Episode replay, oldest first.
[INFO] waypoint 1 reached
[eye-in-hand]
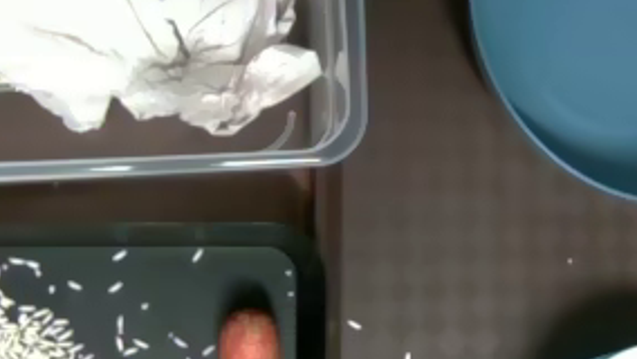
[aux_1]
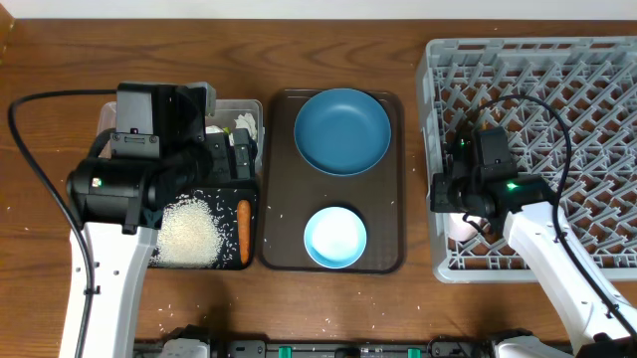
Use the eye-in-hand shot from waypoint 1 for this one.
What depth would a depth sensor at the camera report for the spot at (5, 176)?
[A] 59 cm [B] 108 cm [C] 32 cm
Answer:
C
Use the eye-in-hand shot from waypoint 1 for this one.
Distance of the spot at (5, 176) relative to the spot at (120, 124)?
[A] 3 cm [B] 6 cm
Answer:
B
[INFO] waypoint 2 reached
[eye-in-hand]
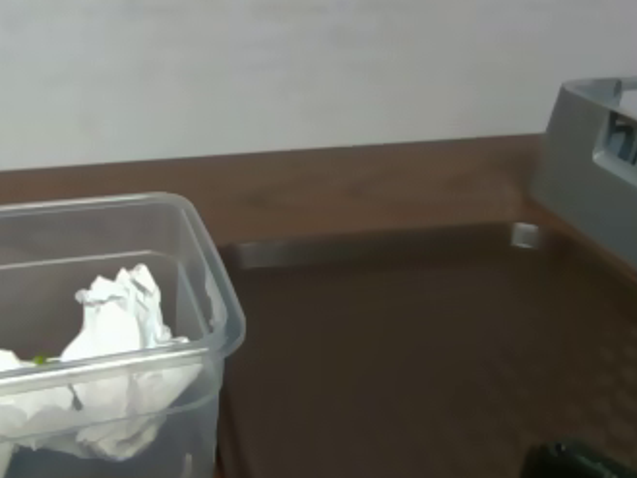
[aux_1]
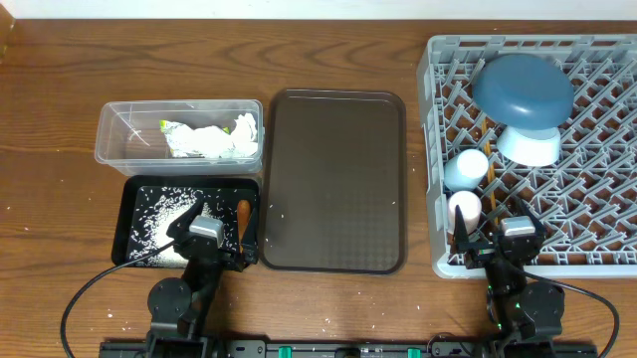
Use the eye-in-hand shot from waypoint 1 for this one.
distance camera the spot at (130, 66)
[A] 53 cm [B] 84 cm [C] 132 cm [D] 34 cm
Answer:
D
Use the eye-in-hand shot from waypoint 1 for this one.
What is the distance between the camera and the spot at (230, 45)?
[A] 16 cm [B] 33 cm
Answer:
B
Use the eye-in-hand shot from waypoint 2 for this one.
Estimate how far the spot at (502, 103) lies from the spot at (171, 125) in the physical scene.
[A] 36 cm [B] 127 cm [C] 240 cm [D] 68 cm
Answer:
A
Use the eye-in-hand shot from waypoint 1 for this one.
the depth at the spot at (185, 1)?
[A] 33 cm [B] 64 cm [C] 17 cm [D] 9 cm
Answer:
A
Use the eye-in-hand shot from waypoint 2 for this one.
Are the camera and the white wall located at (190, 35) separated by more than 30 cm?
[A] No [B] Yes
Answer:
B
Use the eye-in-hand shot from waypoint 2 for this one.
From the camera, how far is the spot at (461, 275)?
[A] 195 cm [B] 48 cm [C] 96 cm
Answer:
B
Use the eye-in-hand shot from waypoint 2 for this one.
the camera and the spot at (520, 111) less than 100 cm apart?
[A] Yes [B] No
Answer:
A
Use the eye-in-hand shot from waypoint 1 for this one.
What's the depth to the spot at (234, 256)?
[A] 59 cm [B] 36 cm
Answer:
B
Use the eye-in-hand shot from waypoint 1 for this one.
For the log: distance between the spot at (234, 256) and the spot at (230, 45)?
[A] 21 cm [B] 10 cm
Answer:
B
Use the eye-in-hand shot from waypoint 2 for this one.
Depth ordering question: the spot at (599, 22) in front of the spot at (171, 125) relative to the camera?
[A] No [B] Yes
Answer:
A
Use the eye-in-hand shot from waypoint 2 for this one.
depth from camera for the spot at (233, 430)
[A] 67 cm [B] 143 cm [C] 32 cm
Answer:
C
